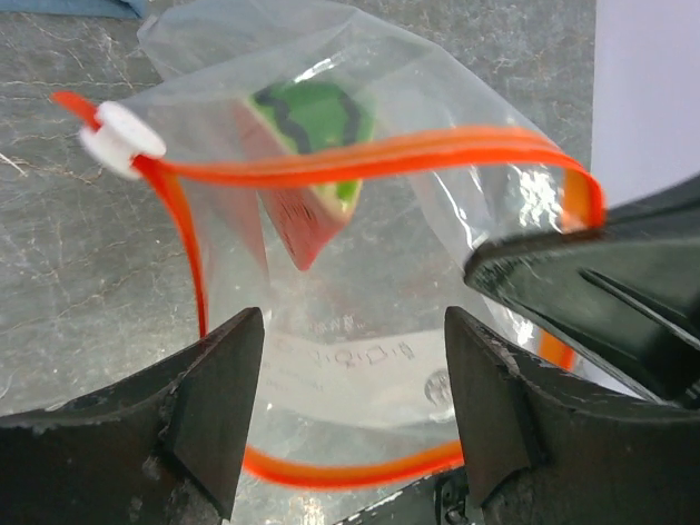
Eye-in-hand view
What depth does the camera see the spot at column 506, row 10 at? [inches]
Measured from the camera, the spot at column 506, row 10 is 19.5 in away.
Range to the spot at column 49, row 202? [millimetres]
The distance between the lens and the spot at column 49, row 202 is 239 mm.
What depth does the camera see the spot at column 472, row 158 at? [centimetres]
Seen from the camera, the spot at column 472, row 158 lies at a depth of 11.6 cm.
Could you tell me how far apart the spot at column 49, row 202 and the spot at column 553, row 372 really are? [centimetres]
The distance from the spot at column 49, row 202 to the spot at column 553, row 372 is 26.2 cm.
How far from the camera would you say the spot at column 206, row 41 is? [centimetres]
In camera coordinates, the spot at column 206, row 41 has a depth of 28.6 cm.
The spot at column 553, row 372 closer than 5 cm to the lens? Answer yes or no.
no
